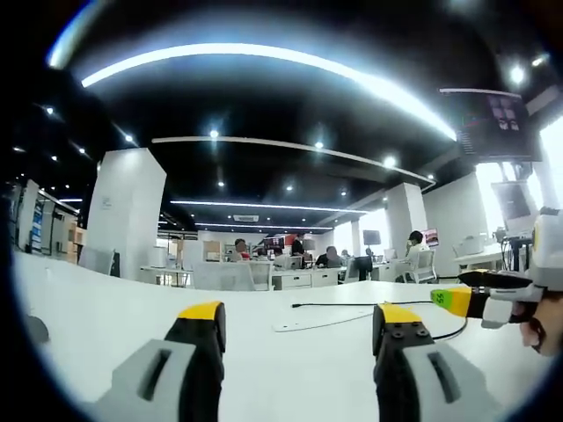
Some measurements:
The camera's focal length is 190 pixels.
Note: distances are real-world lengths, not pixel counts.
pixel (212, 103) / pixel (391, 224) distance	4.66m.
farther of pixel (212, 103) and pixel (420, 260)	Pixel (420, 260).
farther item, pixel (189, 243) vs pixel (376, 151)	Pixel (376, 151).
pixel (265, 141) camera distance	2.66m.
